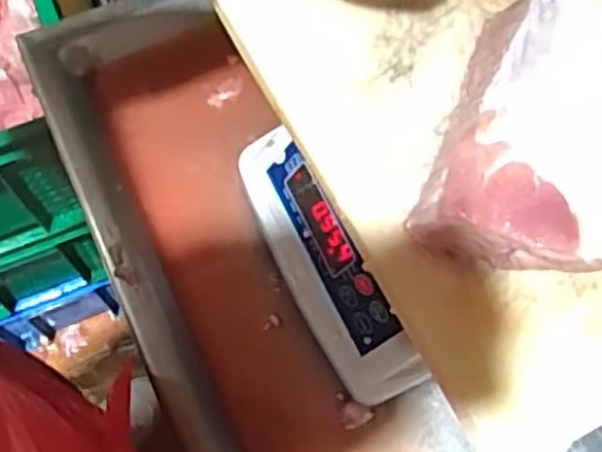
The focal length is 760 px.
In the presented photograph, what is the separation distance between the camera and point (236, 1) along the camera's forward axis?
527mm

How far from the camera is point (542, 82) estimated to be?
1.491ft

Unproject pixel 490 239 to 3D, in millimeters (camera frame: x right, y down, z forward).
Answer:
(103, 8, 422)

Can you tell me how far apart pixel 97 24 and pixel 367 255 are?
0.373m

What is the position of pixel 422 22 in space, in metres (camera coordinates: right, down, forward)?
(0.082, -0.138, 0.530)

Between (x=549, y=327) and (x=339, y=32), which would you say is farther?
(x=339, y=32)

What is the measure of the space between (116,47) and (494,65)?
0.377 m

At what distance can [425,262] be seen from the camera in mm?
462

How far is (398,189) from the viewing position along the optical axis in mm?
476

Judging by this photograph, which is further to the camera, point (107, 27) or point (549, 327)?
point (107, 27)

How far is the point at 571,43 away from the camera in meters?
0.467

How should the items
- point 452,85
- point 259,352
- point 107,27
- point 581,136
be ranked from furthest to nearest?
point 107,27, point 259,352, point 452,85, point 581,136

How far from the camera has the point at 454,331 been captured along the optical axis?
17.66 inches

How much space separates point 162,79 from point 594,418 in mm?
464

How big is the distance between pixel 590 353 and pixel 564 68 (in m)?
0.168

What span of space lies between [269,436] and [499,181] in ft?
0.967

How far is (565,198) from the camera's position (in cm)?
42.5

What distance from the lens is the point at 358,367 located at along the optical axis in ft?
1.848

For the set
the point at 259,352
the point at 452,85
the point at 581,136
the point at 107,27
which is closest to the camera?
the point at 581,136

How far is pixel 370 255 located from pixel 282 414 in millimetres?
197

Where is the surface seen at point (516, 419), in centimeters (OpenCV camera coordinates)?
(12.1, 10.9, 43.0)

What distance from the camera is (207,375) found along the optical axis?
62.8 cm
